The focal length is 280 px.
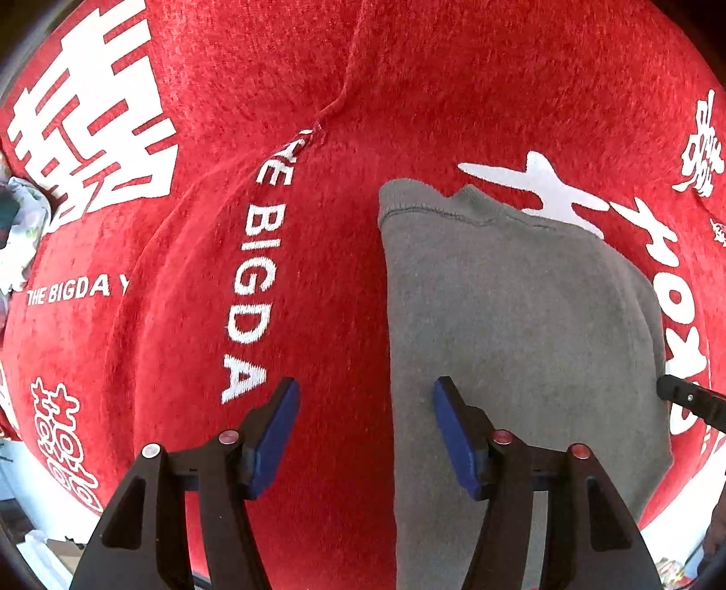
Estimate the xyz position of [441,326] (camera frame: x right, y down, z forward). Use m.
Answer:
(0.038, 0.015, 0.133)

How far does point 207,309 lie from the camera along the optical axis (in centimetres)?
18.9

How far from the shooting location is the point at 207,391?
171mm

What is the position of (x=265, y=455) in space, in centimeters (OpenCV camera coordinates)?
(-3.0, 4.9, 7.2)

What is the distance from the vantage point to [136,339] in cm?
20.4

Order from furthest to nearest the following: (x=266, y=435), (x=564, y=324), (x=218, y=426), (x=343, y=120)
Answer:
(x=343, y=120), (x=218, y=426), (x=564, y=324), (x=266, y=435)

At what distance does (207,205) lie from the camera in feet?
0.758

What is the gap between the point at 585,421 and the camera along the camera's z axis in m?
0.106

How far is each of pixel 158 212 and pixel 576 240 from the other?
0.407 meters

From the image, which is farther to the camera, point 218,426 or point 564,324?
point 218,426

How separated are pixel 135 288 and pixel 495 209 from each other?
0.328 m

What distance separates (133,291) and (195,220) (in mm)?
99

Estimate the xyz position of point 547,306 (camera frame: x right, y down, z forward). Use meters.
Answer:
(0.103, 0.005, 0.132)

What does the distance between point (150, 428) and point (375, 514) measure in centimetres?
19.9

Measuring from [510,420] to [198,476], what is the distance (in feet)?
0.426

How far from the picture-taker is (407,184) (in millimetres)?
171

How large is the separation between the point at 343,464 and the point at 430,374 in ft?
0.280

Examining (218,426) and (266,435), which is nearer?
(266,435)

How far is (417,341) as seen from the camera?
13.3 centimetres

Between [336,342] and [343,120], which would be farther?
[343,120]

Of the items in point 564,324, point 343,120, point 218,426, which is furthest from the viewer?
point 343,120

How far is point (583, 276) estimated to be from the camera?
138mm

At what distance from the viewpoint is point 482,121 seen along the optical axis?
0.218m
